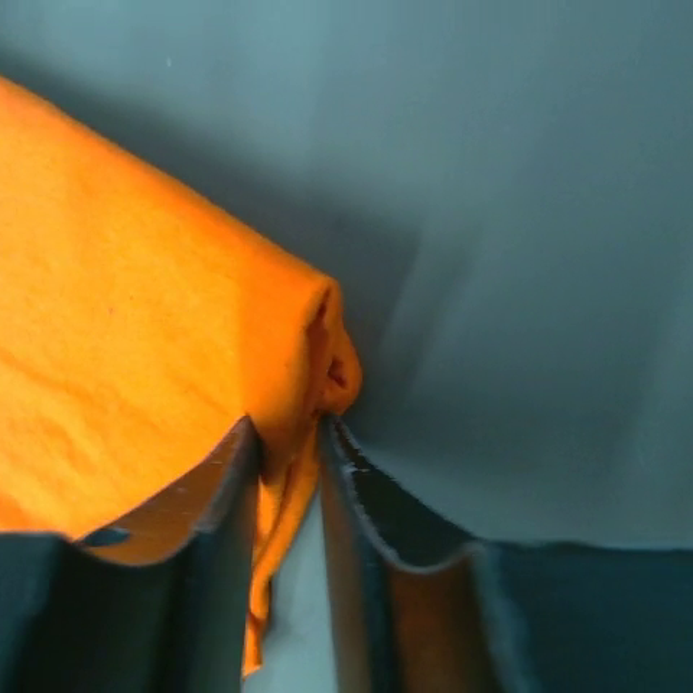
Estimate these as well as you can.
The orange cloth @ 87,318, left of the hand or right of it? left
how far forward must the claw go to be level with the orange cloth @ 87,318 4 centimeters
